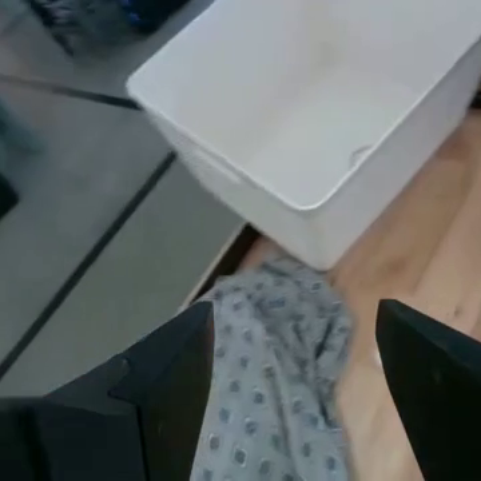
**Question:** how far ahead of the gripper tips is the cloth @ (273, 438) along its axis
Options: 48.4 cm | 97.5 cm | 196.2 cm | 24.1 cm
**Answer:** 24.1 cm

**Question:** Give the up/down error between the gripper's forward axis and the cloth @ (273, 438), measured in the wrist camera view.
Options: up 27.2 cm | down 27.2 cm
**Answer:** down 27.2 cm

